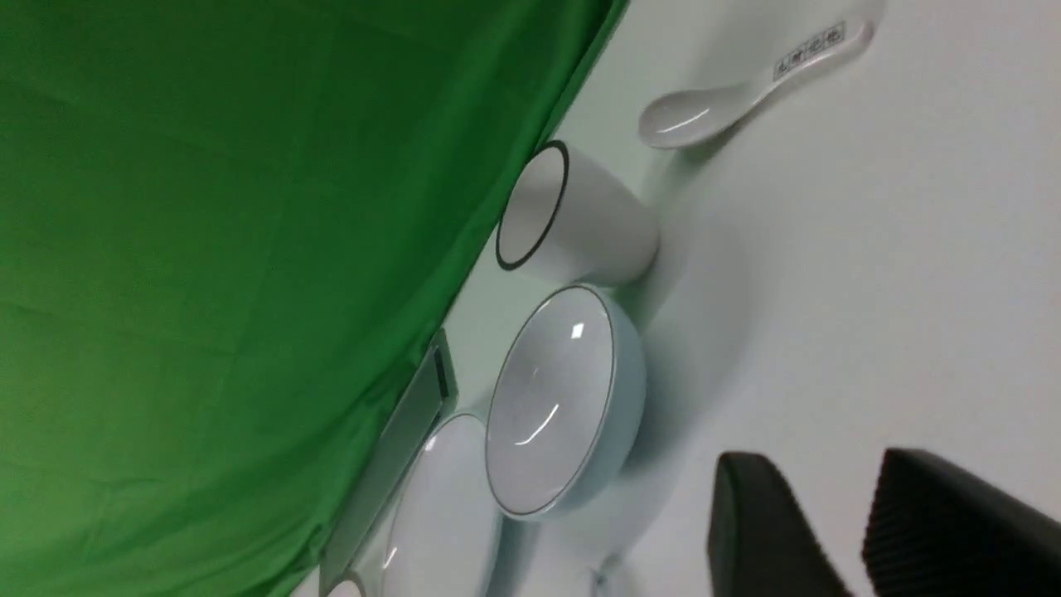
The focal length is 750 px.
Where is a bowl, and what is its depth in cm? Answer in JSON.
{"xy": [555, 398], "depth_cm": 45.5}
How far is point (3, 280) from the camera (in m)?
0.62
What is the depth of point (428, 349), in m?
0.72
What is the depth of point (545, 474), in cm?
41.6
